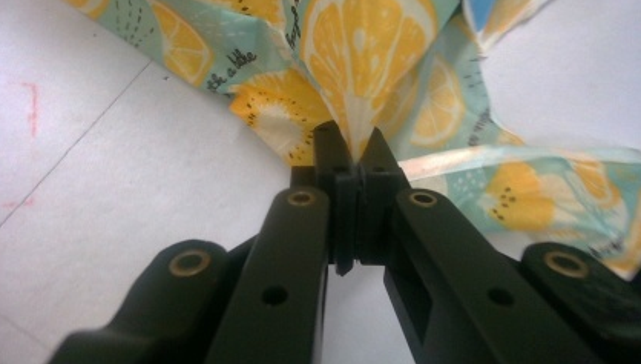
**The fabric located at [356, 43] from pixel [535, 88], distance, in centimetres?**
9.6

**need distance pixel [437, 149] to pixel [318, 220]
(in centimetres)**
6.9

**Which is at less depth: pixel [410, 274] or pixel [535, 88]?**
pixel [410, 274]

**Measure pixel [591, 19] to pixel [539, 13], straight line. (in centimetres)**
2.5

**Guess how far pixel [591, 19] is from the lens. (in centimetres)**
15.2

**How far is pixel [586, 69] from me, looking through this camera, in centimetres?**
14.9

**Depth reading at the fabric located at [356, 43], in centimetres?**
9.8

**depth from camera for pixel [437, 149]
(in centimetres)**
12.3

